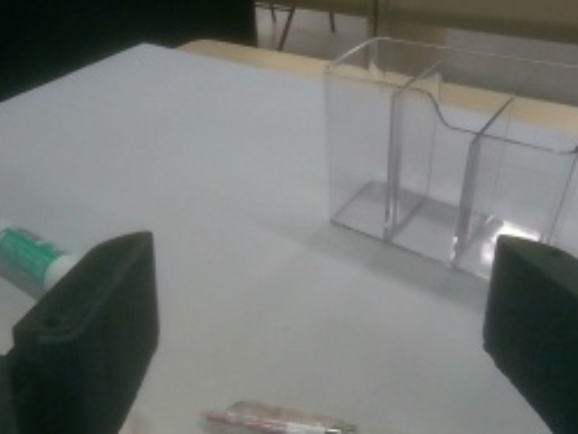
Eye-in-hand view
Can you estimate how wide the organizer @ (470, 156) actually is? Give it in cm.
12.4 centimeters wide.

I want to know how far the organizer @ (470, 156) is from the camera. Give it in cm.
Estimated at 23.5 centimeters.

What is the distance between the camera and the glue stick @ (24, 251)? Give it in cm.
Its depth is about 29.5 centimeters.

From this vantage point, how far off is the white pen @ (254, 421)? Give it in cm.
Somewhere near 22.0 centimeters.

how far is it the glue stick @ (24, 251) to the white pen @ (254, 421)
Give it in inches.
Best guess: 6.8 inches.

